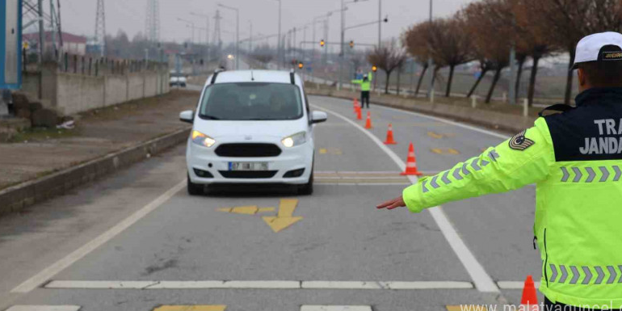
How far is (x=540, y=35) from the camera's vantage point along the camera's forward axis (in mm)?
41035

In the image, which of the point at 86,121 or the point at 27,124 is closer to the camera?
the point at 27,124

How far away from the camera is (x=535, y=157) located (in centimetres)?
355

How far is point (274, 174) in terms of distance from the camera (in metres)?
14.2

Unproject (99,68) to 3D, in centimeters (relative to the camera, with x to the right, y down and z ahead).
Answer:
(-796, -329, 3652)

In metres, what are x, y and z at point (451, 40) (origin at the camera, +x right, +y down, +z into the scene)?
(10.51, -8.60, 72.41)

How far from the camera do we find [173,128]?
29420mm

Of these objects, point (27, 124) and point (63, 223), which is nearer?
point (63, 223)

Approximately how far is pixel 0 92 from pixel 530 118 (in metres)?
18.0

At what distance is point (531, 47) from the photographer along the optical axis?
49.6 meters

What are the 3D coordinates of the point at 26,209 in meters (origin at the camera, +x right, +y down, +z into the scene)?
(-3.75, 0.71, 12.76)

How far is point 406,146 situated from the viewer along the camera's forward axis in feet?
81.4

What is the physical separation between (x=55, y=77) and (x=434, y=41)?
47343 millimetres

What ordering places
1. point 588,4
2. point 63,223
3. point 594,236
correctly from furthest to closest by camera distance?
point 588,4 → point 63,223 → point 594,236

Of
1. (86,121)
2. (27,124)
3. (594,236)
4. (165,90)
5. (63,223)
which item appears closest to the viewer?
(594,236)

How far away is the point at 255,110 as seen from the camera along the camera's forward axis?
15.3m

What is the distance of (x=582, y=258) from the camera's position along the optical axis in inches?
139

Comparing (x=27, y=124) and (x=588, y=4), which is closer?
(x=27, y=124)

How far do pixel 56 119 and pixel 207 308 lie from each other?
1939cm

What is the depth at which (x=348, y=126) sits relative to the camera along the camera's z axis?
115 feet

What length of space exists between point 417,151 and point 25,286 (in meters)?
15.9

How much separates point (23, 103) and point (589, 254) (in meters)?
23.0

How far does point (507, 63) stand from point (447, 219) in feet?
161
